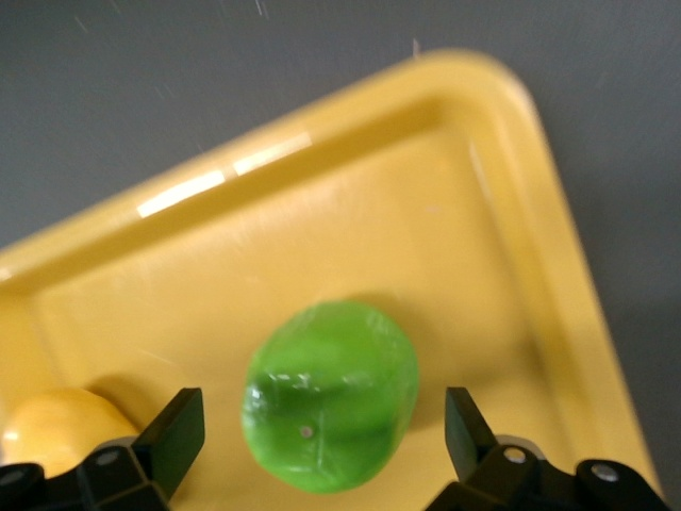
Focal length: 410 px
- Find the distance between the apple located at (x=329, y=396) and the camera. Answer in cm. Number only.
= 14.5
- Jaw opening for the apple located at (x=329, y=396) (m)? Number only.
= 0.065
